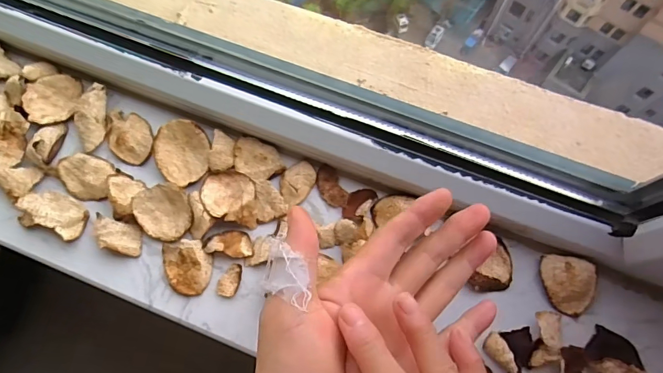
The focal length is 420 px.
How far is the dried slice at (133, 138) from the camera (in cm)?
35.5
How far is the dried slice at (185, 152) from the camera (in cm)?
34.0
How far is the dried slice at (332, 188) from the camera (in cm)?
34.2
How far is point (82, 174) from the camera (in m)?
0.337
